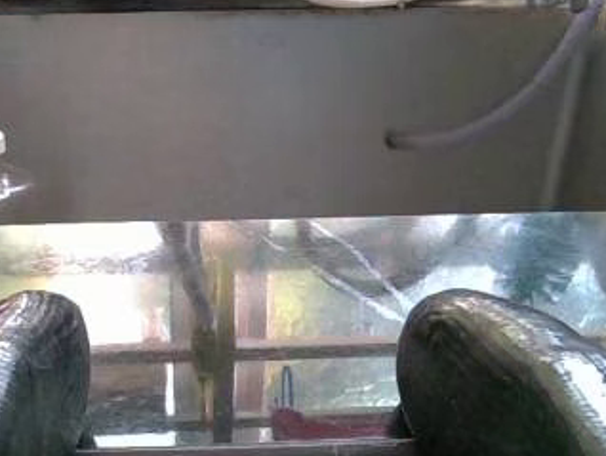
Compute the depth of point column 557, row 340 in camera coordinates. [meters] Approx. 0.080 m
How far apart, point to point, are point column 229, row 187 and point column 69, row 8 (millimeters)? Approx. 180 mm
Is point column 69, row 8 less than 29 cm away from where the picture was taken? No
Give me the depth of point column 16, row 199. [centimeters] Approx. 49.4 cm
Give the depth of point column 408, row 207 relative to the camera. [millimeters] Approx. 640 mm
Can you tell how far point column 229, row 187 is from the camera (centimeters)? Approx. 61.3 cm
